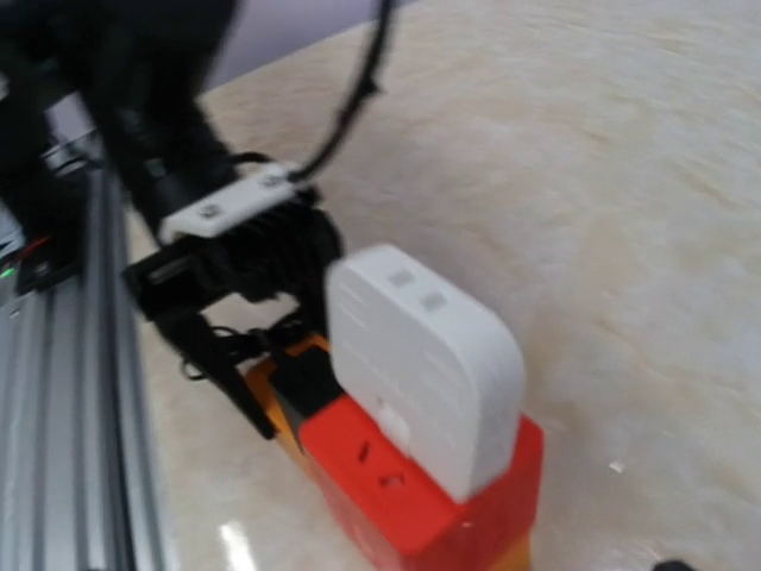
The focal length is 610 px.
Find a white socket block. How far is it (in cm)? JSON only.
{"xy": [426, 359], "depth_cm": 14.8}
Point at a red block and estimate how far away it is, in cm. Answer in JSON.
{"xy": [406, 524], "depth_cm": 16.4}
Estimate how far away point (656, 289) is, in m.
0.316
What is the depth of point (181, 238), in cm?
25.7
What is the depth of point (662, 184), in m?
0.373
